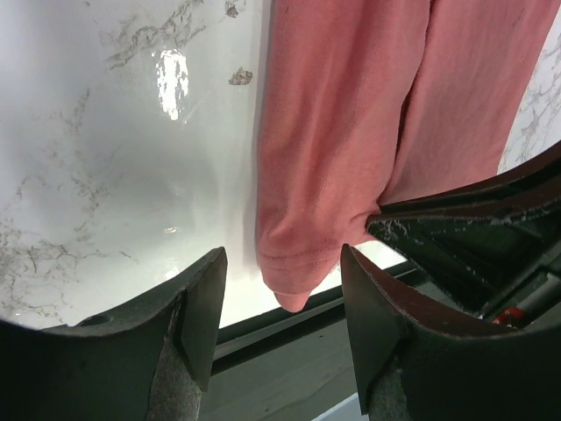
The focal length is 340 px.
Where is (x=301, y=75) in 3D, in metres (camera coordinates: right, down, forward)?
(0.007, -0.059, 0.150)

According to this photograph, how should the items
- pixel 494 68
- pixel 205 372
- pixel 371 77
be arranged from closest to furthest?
pixel 205 372 → pixel 371 77 → pixel 494 68

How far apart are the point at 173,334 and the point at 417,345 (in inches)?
2.11

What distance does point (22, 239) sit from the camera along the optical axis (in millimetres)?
122

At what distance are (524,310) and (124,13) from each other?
214mm

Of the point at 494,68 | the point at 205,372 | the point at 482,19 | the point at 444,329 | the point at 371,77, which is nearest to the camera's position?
the point at 444,329

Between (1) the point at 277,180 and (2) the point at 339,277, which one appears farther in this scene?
(2) the point at 339,277

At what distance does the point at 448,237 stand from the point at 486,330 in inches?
5.16

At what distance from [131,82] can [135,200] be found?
0.046 m

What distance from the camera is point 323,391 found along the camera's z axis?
30.4 cm

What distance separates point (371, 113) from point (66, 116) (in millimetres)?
128

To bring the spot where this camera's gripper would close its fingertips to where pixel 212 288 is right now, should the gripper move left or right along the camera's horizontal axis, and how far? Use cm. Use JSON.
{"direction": "left", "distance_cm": 2.4}

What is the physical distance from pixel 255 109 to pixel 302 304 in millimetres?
105

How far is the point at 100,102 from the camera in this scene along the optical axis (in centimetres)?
11.8

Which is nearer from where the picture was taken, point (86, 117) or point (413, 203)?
point (86, 117)

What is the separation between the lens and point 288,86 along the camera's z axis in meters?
0.149

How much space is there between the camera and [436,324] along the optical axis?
2.75 inches

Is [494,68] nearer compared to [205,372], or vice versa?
[205,372]

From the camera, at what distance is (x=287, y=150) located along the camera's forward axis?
16.0 cm

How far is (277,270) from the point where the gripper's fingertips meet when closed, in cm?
3.1

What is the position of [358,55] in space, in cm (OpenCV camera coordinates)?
(3.3, -7.2, 15.7)

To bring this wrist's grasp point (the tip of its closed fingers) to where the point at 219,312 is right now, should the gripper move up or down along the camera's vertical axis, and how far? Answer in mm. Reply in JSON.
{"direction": "down", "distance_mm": 20}

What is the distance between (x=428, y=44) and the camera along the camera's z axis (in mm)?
188

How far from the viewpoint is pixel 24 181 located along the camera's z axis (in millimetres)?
115

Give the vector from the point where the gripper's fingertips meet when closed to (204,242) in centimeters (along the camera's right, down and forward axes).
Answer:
(-3.8, -0.4, 1.9)

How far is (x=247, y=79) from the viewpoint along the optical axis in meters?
0.145

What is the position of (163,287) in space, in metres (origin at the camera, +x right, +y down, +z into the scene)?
(-0.035, 0.022, 0.098)
